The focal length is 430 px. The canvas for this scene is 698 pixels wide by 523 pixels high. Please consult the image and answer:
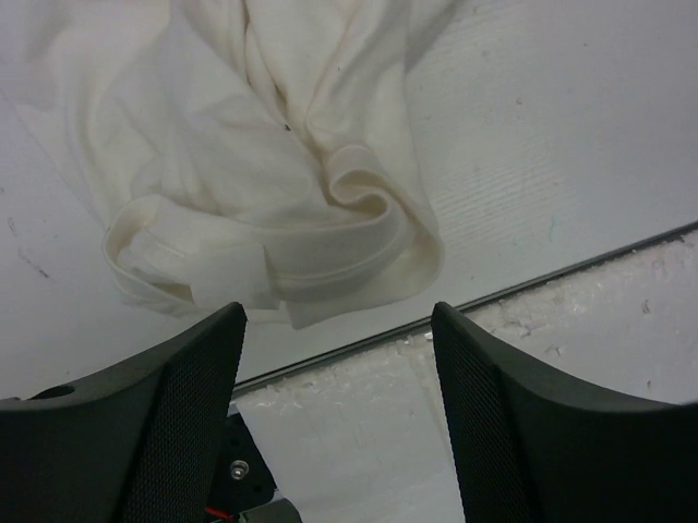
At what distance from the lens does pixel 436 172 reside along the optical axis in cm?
27.3

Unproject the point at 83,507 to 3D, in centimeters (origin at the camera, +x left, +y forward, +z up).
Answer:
(4.0, 6.2, -3.6)

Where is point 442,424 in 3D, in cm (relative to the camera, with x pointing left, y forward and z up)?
(-6.2, 30.5, -11.5)

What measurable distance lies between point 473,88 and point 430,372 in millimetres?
188

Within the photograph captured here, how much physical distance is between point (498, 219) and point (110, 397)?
25.8cm

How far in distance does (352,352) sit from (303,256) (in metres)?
0.154

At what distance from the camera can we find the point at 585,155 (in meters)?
0.276

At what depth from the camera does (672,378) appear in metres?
0.309

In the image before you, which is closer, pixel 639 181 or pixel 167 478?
pixel 167 478

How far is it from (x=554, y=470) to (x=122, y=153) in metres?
0.278

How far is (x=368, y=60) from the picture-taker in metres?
0.189

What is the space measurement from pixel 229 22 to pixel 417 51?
0.111 metres

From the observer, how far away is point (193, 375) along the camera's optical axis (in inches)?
3.91

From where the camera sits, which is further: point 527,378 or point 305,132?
point 305,132

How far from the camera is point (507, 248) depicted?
0.286m

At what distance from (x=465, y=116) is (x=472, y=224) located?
6.9 cm

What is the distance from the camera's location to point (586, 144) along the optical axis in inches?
10.80

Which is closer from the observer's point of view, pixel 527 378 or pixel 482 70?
pixel 527 378

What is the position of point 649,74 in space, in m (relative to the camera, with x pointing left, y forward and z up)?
(-0.187, 0.267, 0.121)

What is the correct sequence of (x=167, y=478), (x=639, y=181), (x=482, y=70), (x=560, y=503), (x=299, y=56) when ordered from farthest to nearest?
(x=639, y=181), (x=482, y=70), (x=299, y=56), (x=167, y=478), (x=560, y=503)

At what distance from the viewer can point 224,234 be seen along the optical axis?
155 mm

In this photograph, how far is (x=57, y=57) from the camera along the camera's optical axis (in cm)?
23.6

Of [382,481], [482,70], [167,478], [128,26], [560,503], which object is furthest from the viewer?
[382,481]
